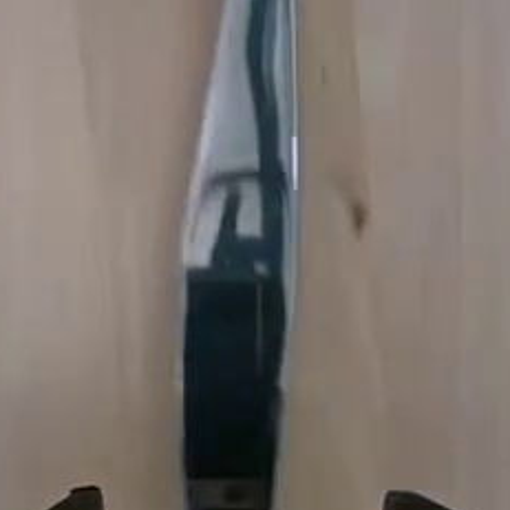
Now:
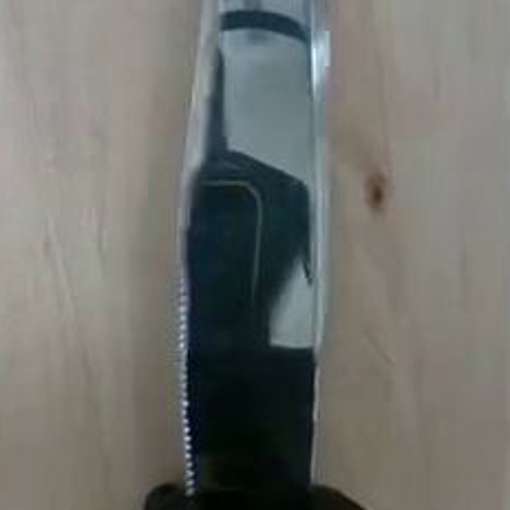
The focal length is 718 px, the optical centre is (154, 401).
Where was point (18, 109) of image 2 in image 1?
[82, 136]
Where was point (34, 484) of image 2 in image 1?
[69, 440]
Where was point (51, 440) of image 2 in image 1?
[87, 403]
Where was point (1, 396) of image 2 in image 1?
[48, 364]
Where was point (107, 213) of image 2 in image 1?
[146, 221]
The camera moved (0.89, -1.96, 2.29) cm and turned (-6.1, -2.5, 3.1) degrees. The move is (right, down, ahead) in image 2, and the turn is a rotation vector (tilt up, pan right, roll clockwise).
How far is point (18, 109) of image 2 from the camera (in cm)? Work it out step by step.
In image 1: (82, 136)
Lens distortion: small
Corrected for the turn = (82, 136) rotated by (6.1, 2.5, -3.1) degrees = (94, 50)
Disparity in x = 94 - 18 = 76 px
Pixels from centre = 94 - 154 = -60 px
Depth = (focal length · move right - pixels from centre · move ahead) / disparity = (718 · 0.89 - (-60) · 2.29) / 76 = (639.02 - (-137.4)) / 76 = 776.42 / 76 = 10.2 cm
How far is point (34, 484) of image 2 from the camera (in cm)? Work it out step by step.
In image 1: (69, 440)
Lens distortion: small
Corrected for the turn = (69, 440) rotated by (6.1, 2.5, -3.1) degrees = (101, 367)
Disparity in y = 367 - 484 = -117 px
Pixels from centre = 367 - 401 = -34 px
Depth = (focal length · move down - pixels from centre · move ahead) / disparity = (718 · (-1.96) - (-34) · 2.29) / (-117) = (-1407.28 - (-77.86)) / (-117) = -1329.42 / (-117) = 11.4 cm
